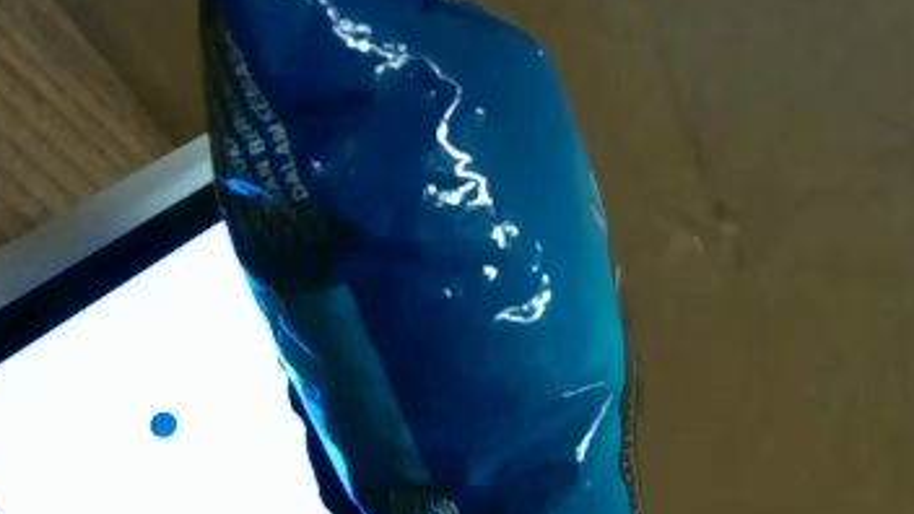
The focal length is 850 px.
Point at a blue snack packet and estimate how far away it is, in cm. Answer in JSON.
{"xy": [408, 198], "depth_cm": 6.5}
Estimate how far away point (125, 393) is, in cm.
13.0
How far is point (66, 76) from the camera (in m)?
0.222
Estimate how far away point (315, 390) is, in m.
0.072
